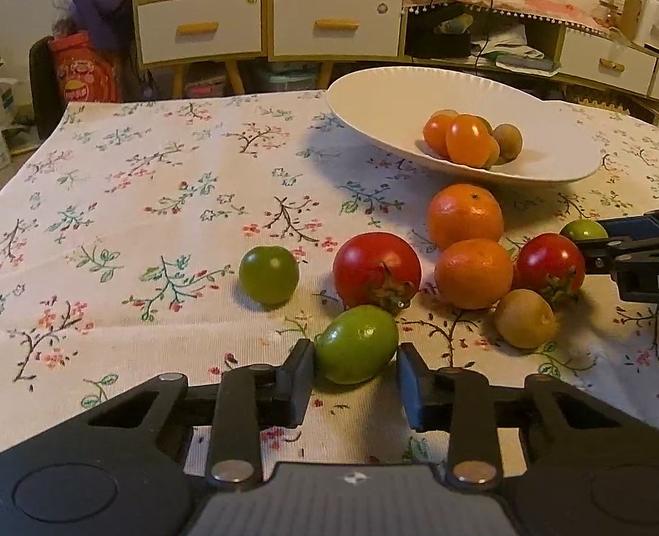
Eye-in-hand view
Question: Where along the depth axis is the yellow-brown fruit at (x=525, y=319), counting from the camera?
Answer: about 16 cm

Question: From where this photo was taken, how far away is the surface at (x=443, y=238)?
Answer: about 21 cm

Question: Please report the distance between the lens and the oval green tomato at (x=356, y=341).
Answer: about 15 cm

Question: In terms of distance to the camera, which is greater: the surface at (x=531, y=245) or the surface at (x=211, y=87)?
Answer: the surface at (x=211, y=87)

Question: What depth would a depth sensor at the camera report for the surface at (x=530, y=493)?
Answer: about 5 cm

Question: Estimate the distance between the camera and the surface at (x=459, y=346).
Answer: about 18 cm

